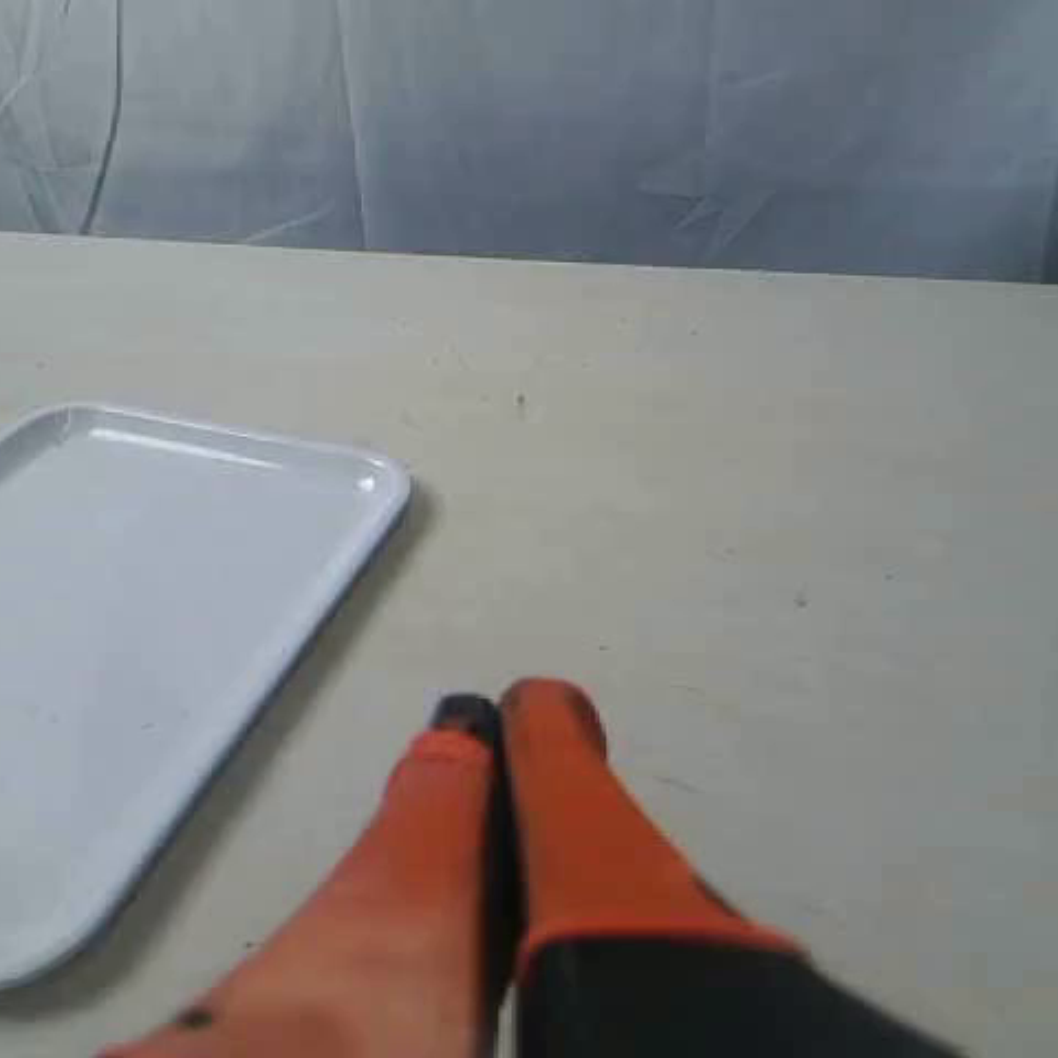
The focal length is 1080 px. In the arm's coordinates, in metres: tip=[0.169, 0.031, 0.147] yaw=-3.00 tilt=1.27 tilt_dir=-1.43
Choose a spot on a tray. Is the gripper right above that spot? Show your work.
Tray: at (40, 662)
Where the gripper would land: below the image
Offset right in the image ≈ -0.154 m
Offset up in the image ≈ 0.195 m
Image right, in the arm's axes = (cos(yaw), sin(yaw)) = (cos(-3.00), sin(-3.00)) = (-0.990, -0.141)
Image up, in the arm's axes = (-sin(yaw), cos(yaw)) = (0.141, -0.990)
Move = offset right * image right + offset up * image up = -0.154 * (-0.990, -0.141) + 0.195 * (0.141, -0.990) = (0.180, -0.171) m
Goal = tip + move = (0.169, 0.031) + (0.180, -0.171) = (0.349, -0.140) m
Distance to move = sqrt(0.180^2 + (-0.171)^2) = 0.248 m
Lined up (within 0.02 m)? 0.248 >= 0.02, so no
